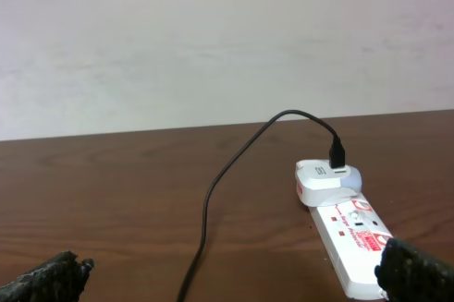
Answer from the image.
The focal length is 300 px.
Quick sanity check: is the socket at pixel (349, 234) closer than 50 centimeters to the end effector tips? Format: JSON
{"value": true}
